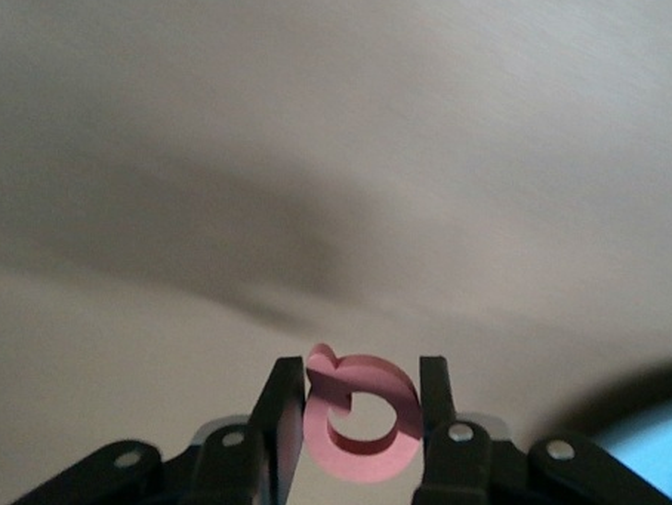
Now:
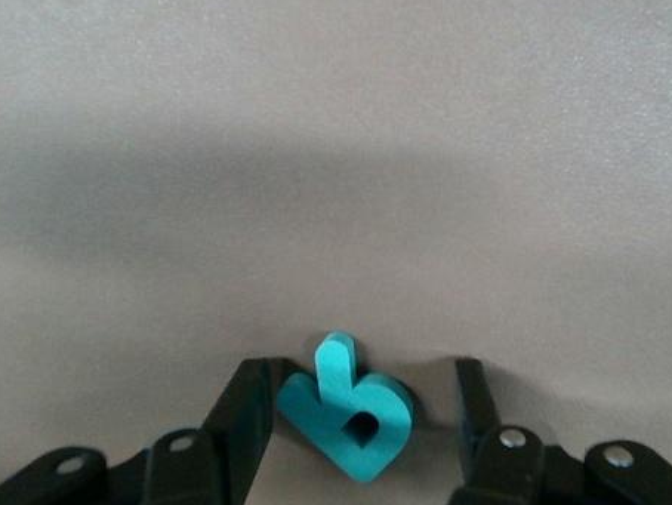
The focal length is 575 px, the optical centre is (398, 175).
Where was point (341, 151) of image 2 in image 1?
out of view
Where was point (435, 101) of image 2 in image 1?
out of view
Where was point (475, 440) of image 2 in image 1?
on the gripper
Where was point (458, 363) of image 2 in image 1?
on the gripper
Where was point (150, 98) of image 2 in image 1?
out of view
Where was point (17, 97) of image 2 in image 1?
out of view
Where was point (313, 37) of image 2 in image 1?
out of view
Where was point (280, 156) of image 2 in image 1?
out of view
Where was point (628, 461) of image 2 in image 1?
on the gripper
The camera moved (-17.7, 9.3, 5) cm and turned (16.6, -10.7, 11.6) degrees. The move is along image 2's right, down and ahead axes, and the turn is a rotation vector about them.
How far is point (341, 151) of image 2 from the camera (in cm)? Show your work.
Match in image 1: out of view, so can't triangulate
Depth by eye ≈ 15.4 cm
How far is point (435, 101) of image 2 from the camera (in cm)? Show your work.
Match in image 1: out of view, so can't triangulate
Depth by eye ≈ 15.1 cm
